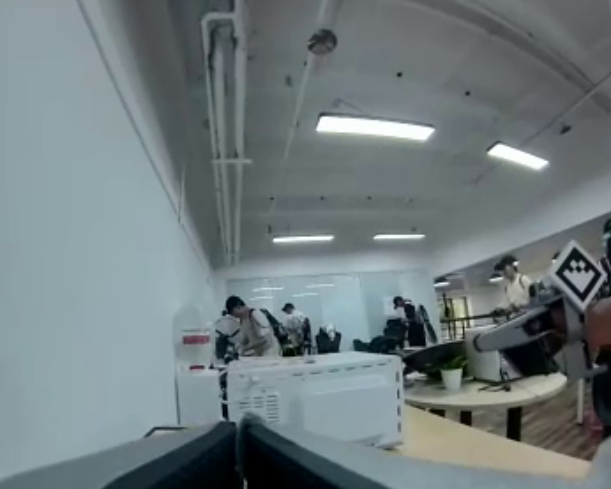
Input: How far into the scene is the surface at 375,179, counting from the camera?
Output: Approx. 203.2 inches
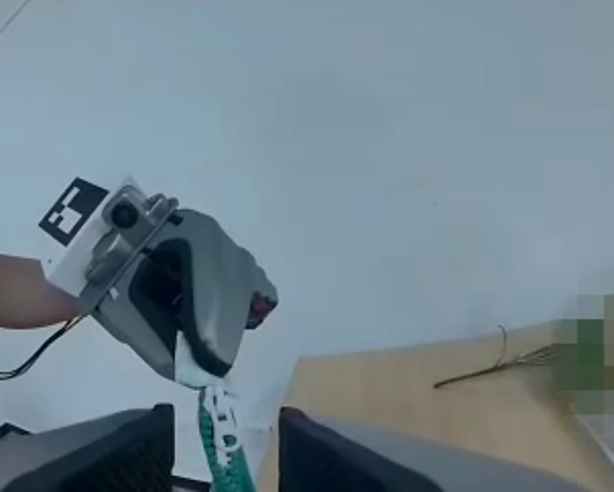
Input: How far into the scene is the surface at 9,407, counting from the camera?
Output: Approx. 45.7 inches
